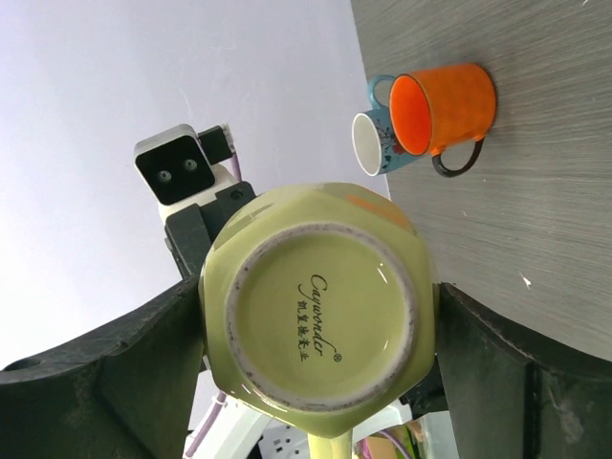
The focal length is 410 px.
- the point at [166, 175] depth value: 0.273 m
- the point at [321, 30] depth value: 0.744 m
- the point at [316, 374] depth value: 0.112 m
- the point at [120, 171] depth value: 0.706 m
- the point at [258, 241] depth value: 0.113 m
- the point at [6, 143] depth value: 0.657 m
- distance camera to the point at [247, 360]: 0.110 m
